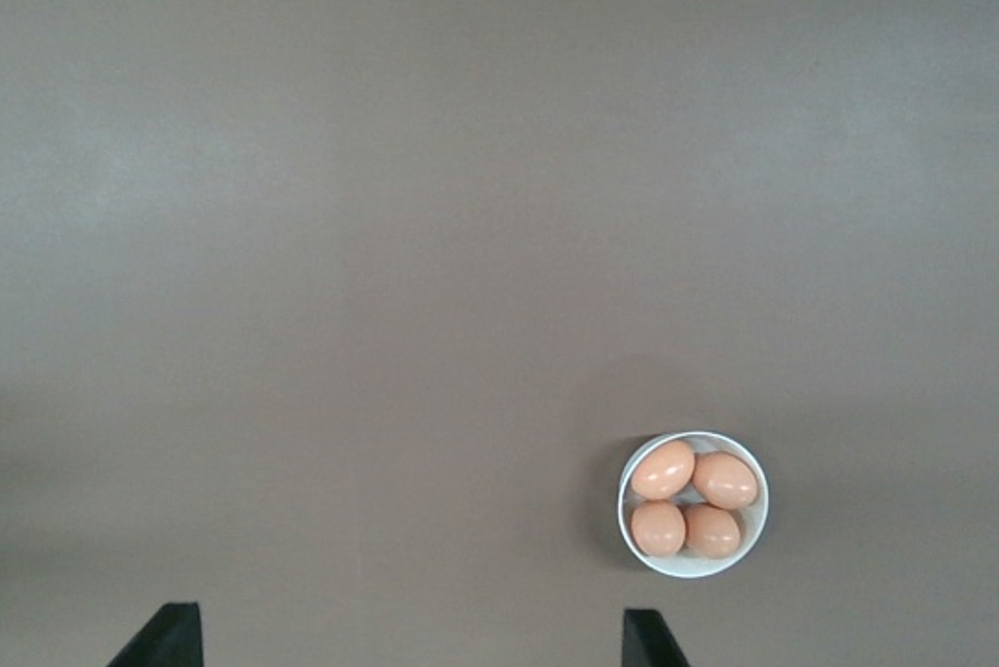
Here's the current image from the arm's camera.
In the left-right direction, how far is the smooth orange-tan egg located at (660, 475) from the fingers? (in millimeters)
Answer: Right 167 mm.
How much more must the gripper move forward for its fingers to be level with the smooth orange-tan egg located at (660, 475)? (in millimeters)
Answer: 391 mm.
